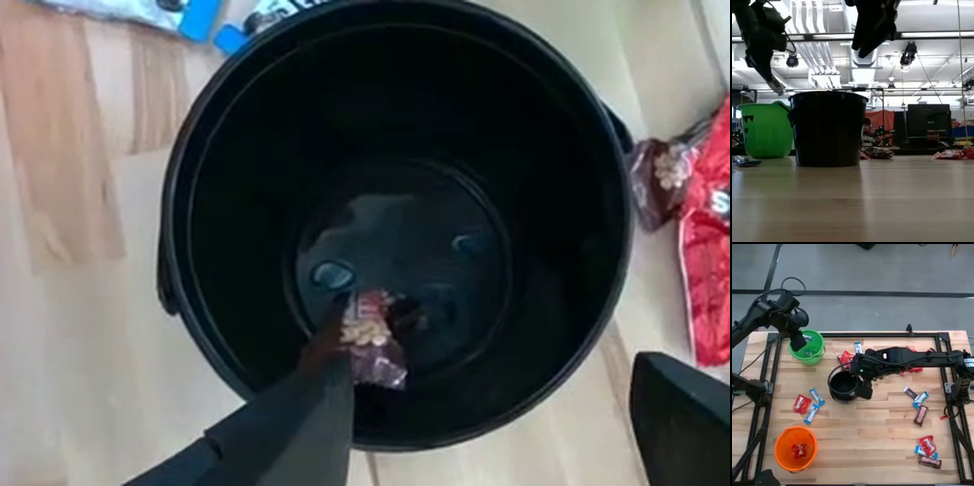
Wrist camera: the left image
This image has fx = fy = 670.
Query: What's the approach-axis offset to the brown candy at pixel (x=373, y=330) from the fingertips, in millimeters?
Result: 130 mm
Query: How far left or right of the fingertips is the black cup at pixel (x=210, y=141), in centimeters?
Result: Left: 8.8 cm
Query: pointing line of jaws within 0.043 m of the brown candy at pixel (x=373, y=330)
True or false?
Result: False
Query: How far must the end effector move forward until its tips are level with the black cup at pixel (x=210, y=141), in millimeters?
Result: 121 mm
